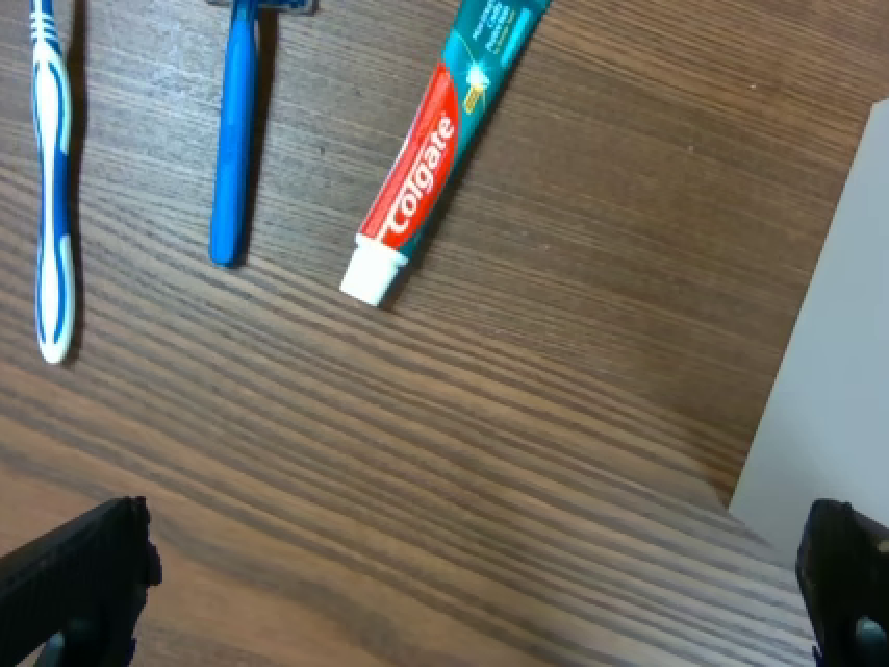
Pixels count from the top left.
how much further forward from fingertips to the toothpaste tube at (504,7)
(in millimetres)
213

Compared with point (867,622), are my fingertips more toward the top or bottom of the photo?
Top

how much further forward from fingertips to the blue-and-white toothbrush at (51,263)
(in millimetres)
162

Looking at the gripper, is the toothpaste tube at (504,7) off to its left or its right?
right

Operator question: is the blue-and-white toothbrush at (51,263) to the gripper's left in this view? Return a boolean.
True

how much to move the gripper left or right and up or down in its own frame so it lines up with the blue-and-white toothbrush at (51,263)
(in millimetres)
left 162; down 30

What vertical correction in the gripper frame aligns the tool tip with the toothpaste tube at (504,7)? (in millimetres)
up 57

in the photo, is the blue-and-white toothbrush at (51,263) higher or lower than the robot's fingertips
Higher

